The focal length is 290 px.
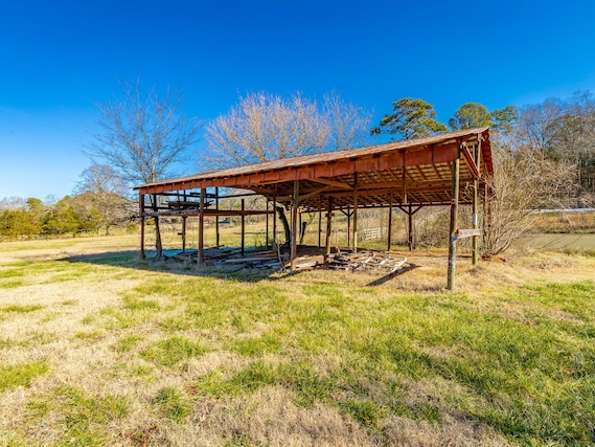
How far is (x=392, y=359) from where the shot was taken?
3.14 meters

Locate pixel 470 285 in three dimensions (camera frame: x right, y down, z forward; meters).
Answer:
(3.85, 1.38, 6.41)

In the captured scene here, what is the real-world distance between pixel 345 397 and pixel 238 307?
3.04m

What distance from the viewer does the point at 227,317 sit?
460 cm

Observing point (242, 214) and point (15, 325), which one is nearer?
point (15, 325)

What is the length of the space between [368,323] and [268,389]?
2.06 m

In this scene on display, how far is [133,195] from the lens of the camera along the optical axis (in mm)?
22986

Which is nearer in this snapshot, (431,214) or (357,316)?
(357,316)

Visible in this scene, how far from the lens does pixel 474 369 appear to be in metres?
2.91

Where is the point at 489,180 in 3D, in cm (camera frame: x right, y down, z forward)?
(674, -151, 1005)

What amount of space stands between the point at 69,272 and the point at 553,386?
1154 centimetres

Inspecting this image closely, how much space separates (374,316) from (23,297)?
23.2 ft

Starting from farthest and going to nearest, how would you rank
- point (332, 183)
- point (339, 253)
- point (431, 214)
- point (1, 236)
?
point (1, 236), point (431, 214), point (339, 253), point (332, 183)

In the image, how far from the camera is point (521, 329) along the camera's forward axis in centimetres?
395

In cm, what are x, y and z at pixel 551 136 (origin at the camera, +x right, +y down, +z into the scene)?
(2914, -997, 3290)

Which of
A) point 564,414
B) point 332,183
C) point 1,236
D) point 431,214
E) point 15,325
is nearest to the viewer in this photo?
point 564,414

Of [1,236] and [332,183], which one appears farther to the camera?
[1,236]

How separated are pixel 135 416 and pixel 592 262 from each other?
1368 cm

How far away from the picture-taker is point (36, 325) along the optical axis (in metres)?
4.37

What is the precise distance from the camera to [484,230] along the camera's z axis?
409 inches

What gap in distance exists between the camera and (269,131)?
57.3 ft

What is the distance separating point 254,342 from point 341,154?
5.08m

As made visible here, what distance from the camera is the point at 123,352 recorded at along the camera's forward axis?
344 cm
